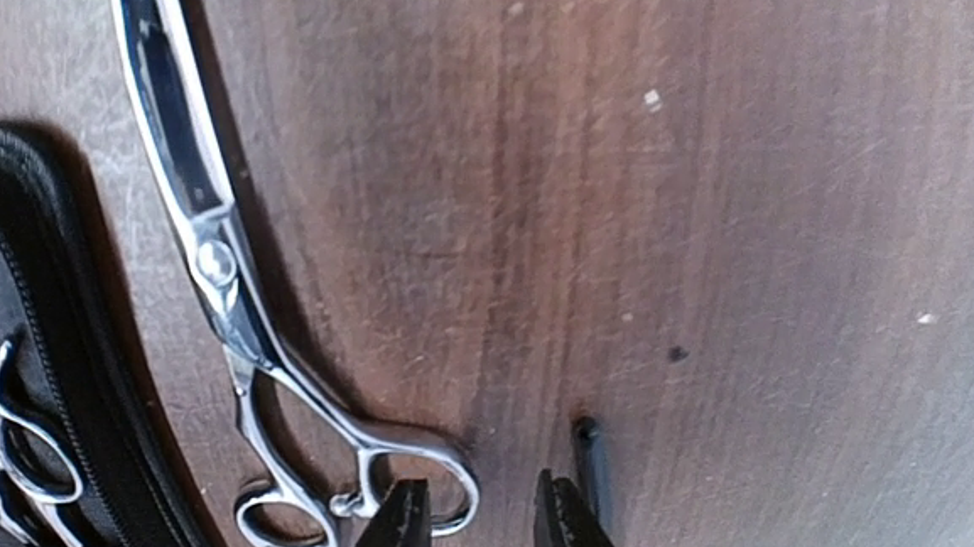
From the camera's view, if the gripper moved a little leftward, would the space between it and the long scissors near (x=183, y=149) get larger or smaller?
smaller
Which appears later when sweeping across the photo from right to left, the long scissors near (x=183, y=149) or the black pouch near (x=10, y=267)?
the black pouch
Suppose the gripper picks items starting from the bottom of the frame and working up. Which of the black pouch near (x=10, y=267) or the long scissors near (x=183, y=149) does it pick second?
the long scissors
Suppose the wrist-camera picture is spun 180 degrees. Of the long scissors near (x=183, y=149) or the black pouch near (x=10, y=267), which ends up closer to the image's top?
the black pouch
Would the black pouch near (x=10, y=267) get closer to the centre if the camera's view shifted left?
yes
